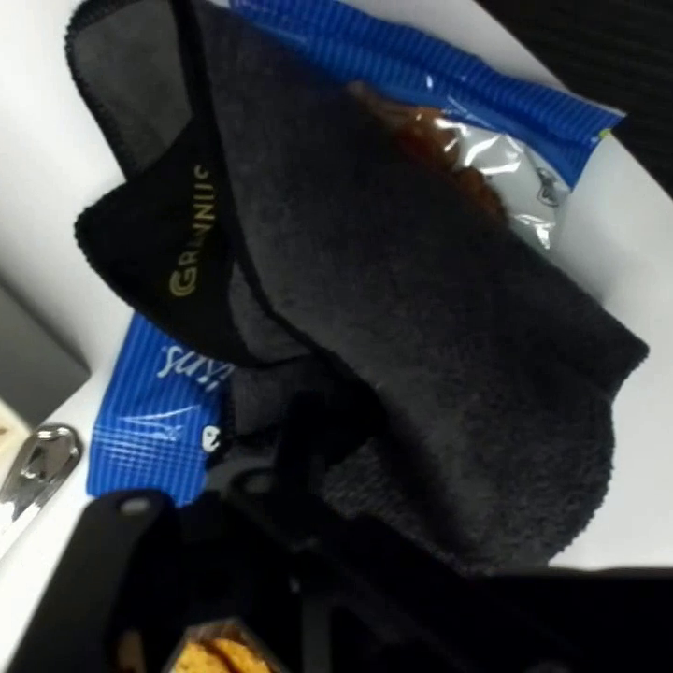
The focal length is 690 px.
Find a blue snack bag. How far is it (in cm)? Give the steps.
Position in the image: (156, 433)
Edges: (103, 401), (219, 441)
Apparent size = sqrt((219 - 103)^2 + (441 - 401)^2) = 123 px
Real size: about 4.3 cm
Distance from the camera = focal length * real size / apparent size = 690 * 4.3 / 123 = 24.1 cm
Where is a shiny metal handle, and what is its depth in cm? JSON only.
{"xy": [48, 456], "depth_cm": 24.9}
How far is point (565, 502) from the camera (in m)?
0.197
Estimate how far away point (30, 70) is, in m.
0.226
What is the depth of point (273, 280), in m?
0.194
